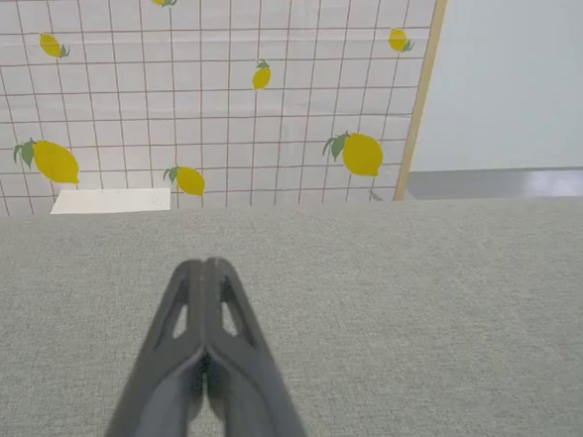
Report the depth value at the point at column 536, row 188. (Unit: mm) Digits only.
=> 1323
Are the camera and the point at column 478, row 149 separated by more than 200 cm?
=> No
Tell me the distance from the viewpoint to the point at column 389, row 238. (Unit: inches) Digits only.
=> 15.9
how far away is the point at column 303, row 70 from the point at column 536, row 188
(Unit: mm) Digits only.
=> 744
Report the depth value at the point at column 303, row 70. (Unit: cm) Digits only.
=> 88.0
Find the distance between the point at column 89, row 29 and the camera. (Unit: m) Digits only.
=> 0.757
